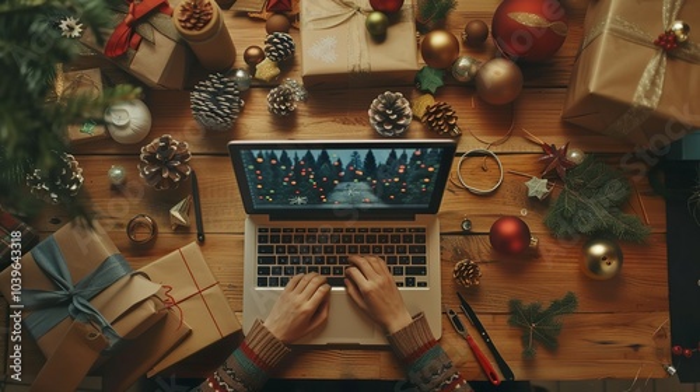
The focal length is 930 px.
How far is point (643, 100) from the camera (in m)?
1.423
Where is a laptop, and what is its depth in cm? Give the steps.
Location: (340, 223)
Edges: (248, 217), (438, 228)
Size in pixels = sqrt((438 - 248)^2 + (228 - 217)^2) = 190 px
True size: about 30.7 cm
Distance from the camera = focal length * true size / size in pixels = 930 * 30.7 / 190 = 150.3 cm
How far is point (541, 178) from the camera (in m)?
1.556
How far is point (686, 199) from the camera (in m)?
1.551
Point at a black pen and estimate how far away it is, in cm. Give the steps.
Location: (486, 339)
Edges: (457, 293), (513, 380)
Size in pixels = sqrt((513 - 457)^2 + (380 - 293)^2) = 103 px
True size: about 16.6 cm
Distance from the camera = focal length * true size / size in pixels = 930 * 16.6 / 103 = 149.9 cm
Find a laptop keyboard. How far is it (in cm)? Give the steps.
Location: (336, 252)
Edges: (258, 254), (424, 252)
Size in pixels = sqrt((424 - 258)^2 + (254 - 252)^2) = 166 px
True size: about 27.1 cm
Distance from the camera = focal length * true size / size in pixels = 930 * 27.1 / 166 = 151.8 cm
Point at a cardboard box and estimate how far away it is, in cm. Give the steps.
Location: (192, 303)
Edges: (181, 248), (214, 367)
Size in pixels = sqrt((214 - 181)^2 + (367 - 248)^2) = 123 px
True size: about 20.0 cm
Distance from the camera = focal length * true size / size in pixels = 930 * 20.0 / 123 = 151.2 cm
